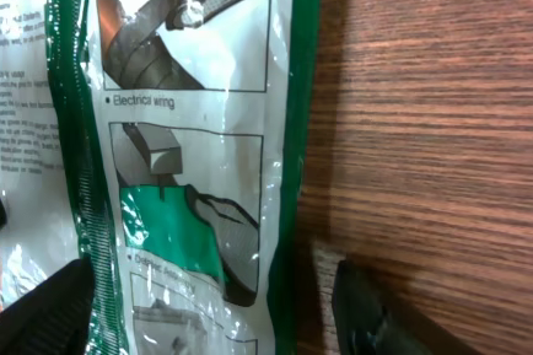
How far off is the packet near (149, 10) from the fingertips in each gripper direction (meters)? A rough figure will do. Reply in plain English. In the end effector's own frame, reaching the packet near (149, 10) takes a move of 0.01 m left, 0.06 m up and 0.02 m forward.
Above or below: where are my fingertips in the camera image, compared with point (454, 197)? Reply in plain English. The fingertips appear below point (454, 197) in the camera image.
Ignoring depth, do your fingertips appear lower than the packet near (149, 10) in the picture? Yes.
